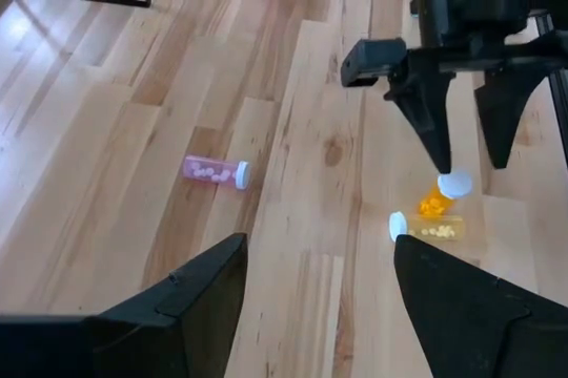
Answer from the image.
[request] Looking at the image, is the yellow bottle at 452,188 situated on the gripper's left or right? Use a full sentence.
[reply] Compared with the jaws, the yellow bottle at 452,188 is off to the right.
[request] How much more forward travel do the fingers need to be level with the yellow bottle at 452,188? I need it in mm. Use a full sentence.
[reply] The yellow bottle at 452,188 lies ahead of the gripper tips, along the gripper axis, by 168 mm.
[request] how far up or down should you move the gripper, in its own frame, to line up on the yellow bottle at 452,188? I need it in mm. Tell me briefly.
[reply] It's 37 mm down.
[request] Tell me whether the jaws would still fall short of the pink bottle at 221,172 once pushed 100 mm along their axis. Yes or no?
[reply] yes
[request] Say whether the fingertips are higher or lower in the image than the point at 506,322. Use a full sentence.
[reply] The fingertips are higher in the image.
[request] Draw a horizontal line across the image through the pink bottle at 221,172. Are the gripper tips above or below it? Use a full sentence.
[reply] In the image, the gripper tips are below the pink bottle at 221,172.
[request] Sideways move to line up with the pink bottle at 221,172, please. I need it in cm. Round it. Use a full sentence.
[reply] The lateral move that lines the hand up with the pink bottle at 221,172 is 9 cm to the left.
